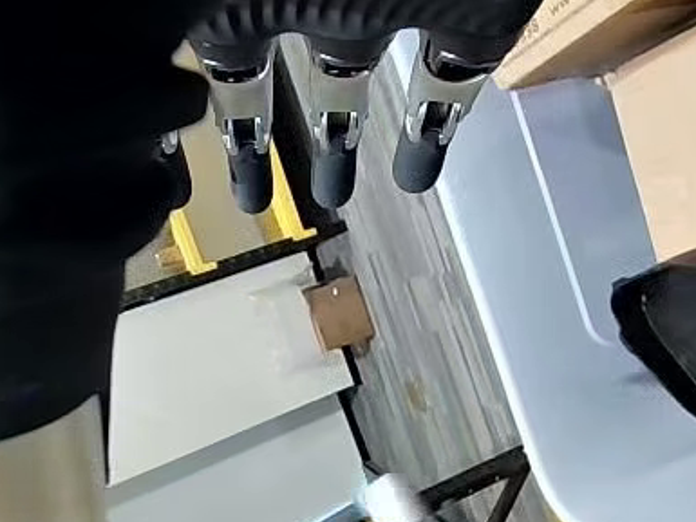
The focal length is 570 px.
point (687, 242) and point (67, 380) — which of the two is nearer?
point (67, 380)

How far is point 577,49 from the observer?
10.91 inches

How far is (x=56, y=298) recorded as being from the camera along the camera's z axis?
60 mm

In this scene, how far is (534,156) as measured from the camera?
328mm

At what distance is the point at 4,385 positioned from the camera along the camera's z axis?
6.1cm

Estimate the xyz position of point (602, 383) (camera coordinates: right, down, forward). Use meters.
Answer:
(0.147, 0.072, 0.347)

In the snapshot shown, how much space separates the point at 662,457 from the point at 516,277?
13.5 cm

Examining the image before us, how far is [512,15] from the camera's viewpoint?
0.090 metres

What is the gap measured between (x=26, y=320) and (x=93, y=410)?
0.023 meters

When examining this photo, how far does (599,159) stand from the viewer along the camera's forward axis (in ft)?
1.097

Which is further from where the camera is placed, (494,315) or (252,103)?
(494,315)

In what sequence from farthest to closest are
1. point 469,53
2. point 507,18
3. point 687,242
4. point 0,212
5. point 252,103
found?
point 687,242 > point 252,103 > point 469,53 > point 507,18 > point 0,212

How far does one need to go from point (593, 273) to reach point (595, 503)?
0.421 feet

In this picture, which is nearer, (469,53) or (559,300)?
(469,53)

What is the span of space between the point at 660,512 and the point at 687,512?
0.039 ft

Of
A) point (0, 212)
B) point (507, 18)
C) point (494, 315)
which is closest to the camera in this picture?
point (0, 212)

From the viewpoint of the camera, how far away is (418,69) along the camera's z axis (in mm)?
137

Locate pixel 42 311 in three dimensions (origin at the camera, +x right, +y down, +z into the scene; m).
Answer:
(-0.033, 0.005, 0.059)

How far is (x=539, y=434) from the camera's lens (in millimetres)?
343

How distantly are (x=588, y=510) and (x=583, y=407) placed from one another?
2.22 inches

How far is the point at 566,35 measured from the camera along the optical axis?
263mm

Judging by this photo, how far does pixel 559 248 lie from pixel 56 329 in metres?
0.313

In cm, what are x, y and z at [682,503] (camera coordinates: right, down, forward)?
(17.2, 12.6, 31.0)
